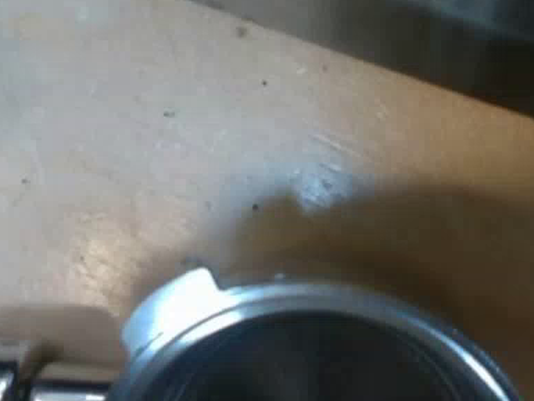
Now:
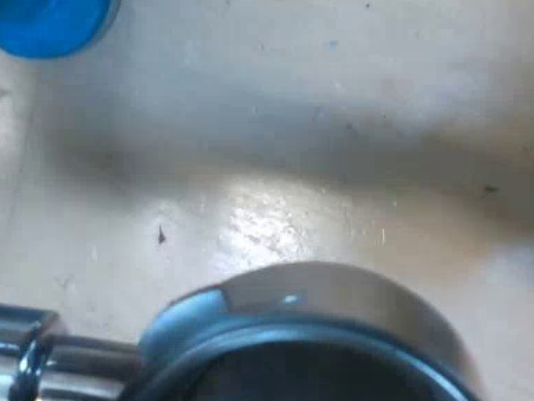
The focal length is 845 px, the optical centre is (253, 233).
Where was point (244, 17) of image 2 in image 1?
[53, 209]
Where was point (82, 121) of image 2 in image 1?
out of view
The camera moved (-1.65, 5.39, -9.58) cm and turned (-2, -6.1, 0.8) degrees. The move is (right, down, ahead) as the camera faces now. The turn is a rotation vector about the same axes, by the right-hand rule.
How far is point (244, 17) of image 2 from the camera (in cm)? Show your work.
Same point in image 1: (53, 209)
Lens distortion: small
With the camera's turn undone = (53, 209) rotated by (2, 6.1, -0.8) degrees = (145, 182)
Shift in y = 182 - 17 = 165 px
Pixels from centre = 182 - 233 = -51 px
Depth = (focal length * move down - pixels from centre * move ahead) / shift = (845 * 5.39 - (-51) * (-9.58)) / 165 = (4554.55 - 488.58) / 165 = 4065.97 / 165 = 24.6 cm
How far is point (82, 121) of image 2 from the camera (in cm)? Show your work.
Same point in image 1: out of view, so can't triangulate
Depth by eye ~ 27.1 cm
